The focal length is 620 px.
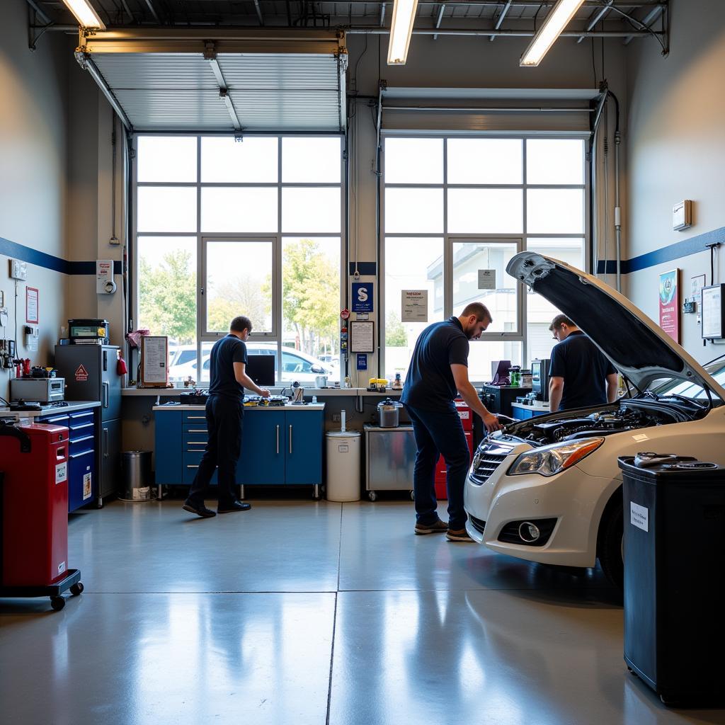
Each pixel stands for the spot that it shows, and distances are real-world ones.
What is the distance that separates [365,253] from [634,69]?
11.2 ft

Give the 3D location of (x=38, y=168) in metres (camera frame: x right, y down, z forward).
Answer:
(-3.11, -1.86, 5.96)

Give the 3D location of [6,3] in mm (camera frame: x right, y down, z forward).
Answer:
(-3136, -3161, 5480)

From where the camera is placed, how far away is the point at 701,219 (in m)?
5.29

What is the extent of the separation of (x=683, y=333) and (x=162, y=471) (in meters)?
4.96

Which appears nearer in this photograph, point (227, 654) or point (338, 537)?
point (227, 654)

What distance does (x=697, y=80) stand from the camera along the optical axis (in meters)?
5.39

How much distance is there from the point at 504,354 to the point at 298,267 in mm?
2457

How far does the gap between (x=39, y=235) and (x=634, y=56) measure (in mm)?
6313

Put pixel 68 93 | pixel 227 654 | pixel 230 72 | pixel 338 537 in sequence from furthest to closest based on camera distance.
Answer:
pixel 68 93 > pixel 230 72 > pixel 338 537 > pixel 227 654

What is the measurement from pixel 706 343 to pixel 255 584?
411 centimetres

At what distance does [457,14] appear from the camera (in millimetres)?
6480

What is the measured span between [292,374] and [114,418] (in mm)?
1843

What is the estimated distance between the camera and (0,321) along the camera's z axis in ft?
17.0

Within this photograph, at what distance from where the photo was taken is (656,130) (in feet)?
19.9

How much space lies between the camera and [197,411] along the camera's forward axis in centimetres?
588

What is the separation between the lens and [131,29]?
202 inches

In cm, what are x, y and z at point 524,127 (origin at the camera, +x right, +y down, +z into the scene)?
(176, -255, 676)

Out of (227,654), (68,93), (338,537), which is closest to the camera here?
(227,654)

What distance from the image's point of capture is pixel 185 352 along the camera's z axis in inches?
265

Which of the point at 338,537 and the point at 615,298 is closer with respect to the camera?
the point at 615,298

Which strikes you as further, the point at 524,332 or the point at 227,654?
the point at 524,332

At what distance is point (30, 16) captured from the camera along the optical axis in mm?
5852
